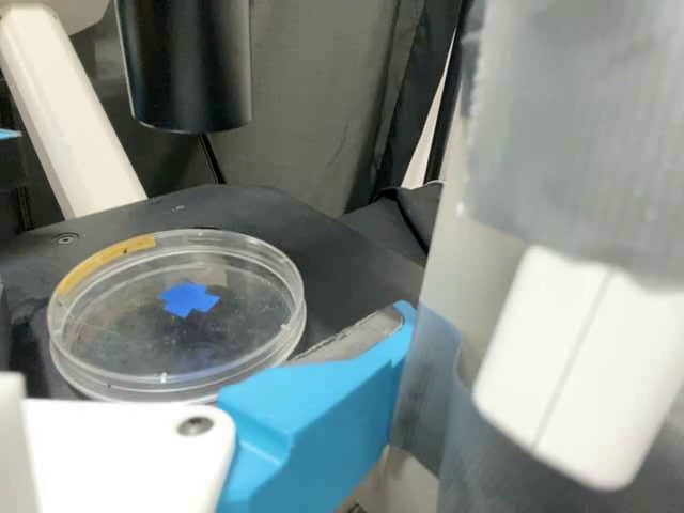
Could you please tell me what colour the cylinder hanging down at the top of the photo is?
The cylinder at the top of the photo is black.
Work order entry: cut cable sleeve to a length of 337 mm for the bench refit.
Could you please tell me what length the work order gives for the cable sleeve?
The work order gives a length of 337 mm for the cable sleeve.
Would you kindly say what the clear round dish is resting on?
The clear round dish is resting on a flat black surface.
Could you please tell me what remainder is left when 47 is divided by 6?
A remainder of 5
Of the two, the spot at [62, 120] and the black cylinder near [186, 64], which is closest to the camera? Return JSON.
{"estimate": "black cylinder near [186, 64]"}
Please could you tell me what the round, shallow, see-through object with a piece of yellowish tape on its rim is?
A petri dish
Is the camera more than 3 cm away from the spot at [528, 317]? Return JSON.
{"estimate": true}
